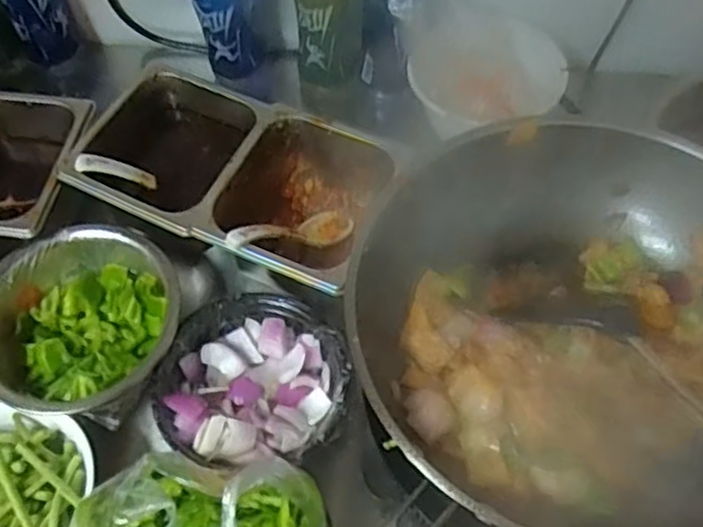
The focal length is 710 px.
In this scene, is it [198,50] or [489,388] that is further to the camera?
[198,50]

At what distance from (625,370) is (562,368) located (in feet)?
0.153

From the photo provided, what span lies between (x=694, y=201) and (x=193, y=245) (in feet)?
1.543

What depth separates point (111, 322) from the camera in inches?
25.92

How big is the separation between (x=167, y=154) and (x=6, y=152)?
19.7 cm

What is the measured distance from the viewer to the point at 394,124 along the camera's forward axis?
88.6 cm

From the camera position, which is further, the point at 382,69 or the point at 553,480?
the point at 382,69

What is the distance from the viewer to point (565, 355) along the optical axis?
21.20 inches

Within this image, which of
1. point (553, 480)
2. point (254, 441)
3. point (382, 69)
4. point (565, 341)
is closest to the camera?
point (553, 480)

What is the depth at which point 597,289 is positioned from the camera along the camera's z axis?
23.65 inches

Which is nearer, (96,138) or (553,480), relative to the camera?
(553,480)

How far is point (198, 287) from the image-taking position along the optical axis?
2.611 ft

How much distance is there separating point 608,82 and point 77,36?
0.658 m

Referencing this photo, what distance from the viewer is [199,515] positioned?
560 millimetres

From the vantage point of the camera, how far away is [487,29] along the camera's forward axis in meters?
0.803

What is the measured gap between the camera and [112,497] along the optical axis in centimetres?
53.1

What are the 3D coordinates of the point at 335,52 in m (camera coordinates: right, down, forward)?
(-0.018, -0.236, 0.800)

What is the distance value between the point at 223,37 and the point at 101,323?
1.146 feet

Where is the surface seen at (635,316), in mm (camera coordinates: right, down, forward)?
(217, 41, 558)

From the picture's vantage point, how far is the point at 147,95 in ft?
2.431

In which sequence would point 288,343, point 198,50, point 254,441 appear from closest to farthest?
point 254,441 < point 288,343 < point 198,50

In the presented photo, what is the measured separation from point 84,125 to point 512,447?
51.0cm

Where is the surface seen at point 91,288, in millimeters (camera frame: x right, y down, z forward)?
(-249, 24, 674)
